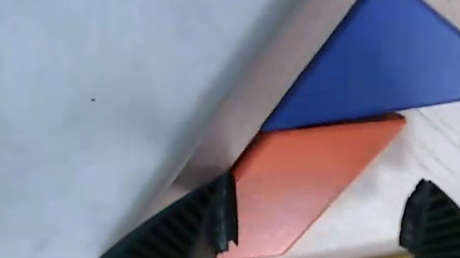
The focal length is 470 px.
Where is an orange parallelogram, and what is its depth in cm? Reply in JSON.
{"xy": [305, 186], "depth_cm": 12.8}
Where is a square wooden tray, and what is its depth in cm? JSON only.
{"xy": [227, 114], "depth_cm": 12.0}
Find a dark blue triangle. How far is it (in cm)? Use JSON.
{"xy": [394, 63], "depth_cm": 11.8}
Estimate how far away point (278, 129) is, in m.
0.122
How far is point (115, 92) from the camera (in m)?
0.125
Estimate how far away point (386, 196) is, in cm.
13.6
